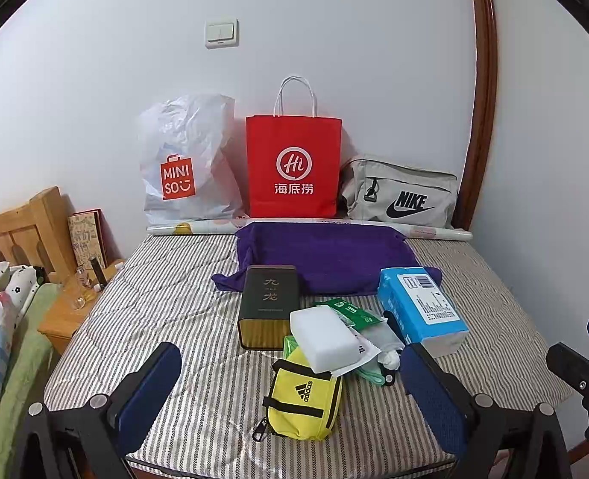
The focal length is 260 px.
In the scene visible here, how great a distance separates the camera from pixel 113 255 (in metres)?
0.827

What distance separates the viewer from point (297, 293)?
1.159 feet

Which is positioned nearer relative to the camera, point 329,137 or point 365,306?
point 365,306

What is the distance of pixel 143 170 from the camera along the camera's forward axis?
1.882 ft

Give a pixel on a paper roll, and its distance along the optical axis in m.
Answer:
(194, 229), 0.603 m

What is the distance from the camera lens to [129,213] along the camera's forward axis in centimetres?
75.8

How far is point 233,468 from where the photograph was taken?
188 millimetres

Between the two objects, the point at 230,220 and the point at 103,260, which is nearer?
the point at 230,220

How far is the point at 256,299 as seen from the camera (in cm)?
33.6

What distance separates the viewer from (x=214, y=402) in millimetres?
259

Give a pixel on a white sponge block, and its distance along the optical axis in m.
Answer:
(324,340), 0.249 m

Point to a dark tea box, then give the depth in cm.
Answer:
(269, 304), 32.8 cm

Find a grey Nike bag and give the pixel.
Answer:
(401,197)

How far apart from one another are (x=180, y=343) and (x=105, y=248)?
72.3cm

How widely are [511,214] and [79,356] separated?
1.070m

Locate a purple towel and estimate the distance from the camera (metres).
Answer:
(326, 257), 0.543 metres

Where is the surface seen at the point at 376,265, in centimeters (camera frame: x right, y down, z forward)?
(17.1, 5.2, 52.5)

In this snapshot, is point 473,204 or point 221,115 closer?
point 221,115

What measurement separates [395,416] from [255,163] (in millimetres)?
588

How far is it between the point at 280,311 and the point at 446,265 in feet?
1.474

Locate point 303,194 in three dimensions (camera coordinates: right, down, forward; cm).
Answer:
(2.4, -11.5, 66.1)

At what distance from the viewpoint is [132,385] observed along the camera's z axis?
0.065m

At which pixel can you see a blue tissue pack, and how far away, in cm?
(422, 306), 33.6 cm
